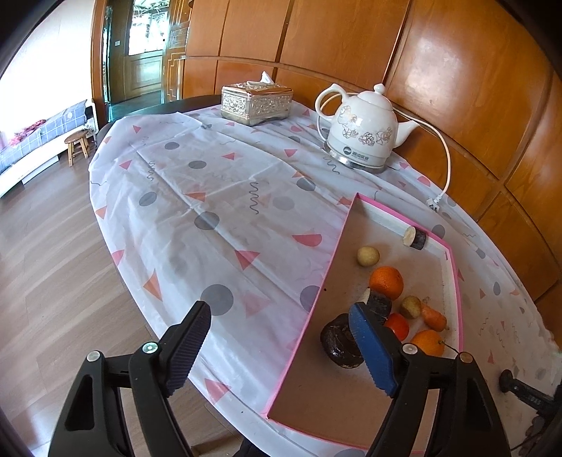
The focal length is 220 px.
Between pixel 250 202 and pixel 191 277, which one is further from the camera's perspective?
pixel 250 202

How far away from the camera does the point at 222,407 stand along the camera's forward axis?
0.147 m

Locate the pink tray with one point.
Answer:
(308,328)

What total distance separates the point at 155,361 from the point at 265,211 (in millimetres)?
237

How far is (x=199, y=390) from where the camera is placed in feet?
0.511

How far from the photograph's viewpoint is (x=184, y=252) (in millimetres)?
214

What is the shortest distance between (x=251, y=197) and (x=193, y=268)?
5.32 inches

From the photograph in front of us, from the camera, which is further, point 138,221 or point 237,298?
point 138,221

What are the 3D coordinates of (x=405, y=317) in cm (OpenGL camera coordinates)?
(13.9, -8.0, -19.9)

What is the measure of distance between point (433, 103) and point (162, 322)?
658mm

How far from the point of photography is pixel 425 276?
25.4 centimetres

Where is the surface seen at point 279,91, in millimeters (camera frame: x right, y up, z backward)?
(0, 398, -461)

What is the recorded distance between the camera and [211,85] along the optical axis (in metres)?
0.808

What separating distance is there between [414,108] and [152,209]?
1.945 feet

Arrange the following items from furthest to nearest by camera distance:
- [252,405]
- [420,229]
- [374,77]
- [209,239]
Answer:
[374,77] > [420,229] > [209,239] > [252,405]

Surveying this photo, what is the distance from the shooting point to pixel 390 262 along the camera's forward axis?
25.8 cm

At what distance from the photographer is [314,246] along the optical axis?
254 mm

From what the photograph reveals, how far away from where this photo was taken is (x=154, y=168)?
30.2cm
